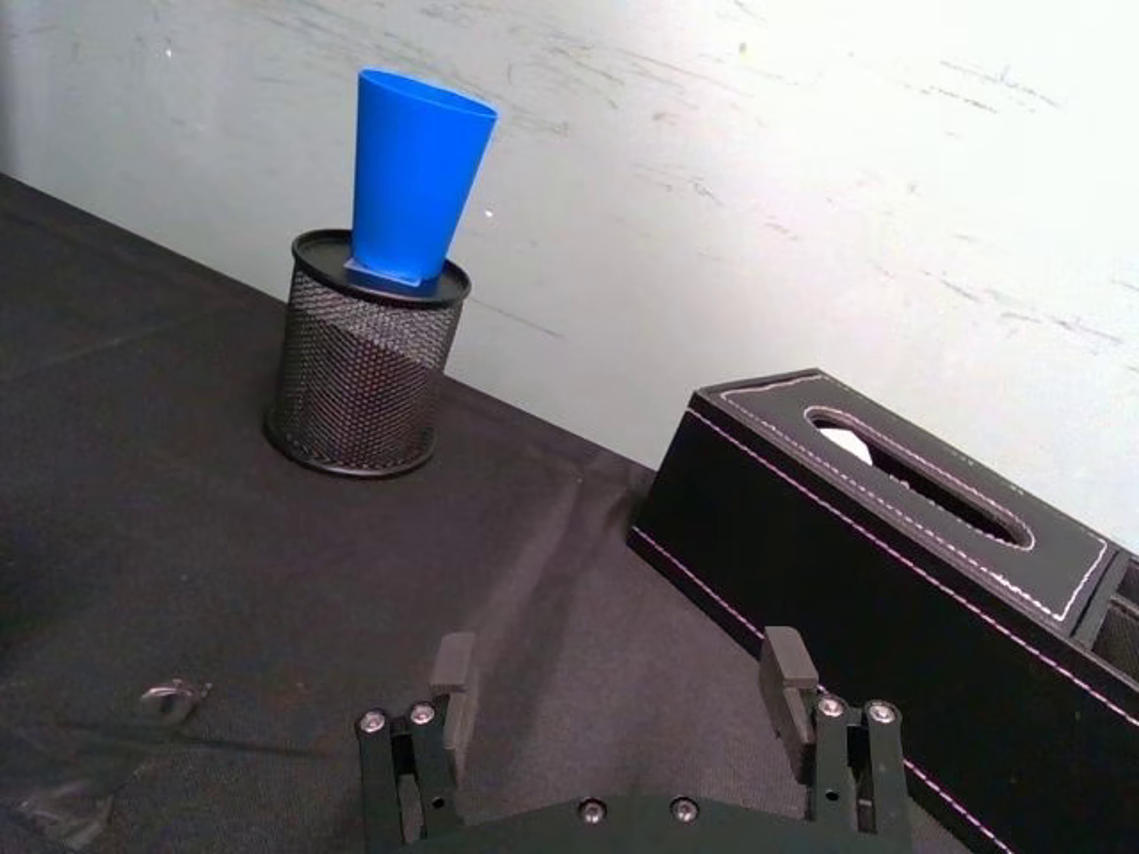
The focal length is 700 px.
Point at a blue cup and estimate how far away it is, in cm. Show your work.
Position in the image: (415, 177)
Edges: (355, 173), (466, 206)
Span in pixels = sqrt((466 - 355)^2 + (206 - 173)^2) = 116 px
Real span: about 5.1 cm
Distance = focal length * real span / span in pixels = 700 * 5.1 / 116 = 30.8 cm
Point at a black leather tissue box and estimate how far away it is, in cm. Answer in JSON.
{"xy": [890, 516], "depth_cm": 27.6}
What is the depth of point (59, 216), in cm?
48.8
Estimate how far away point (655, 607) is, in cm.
33.2
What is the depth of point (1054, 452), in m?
0.59
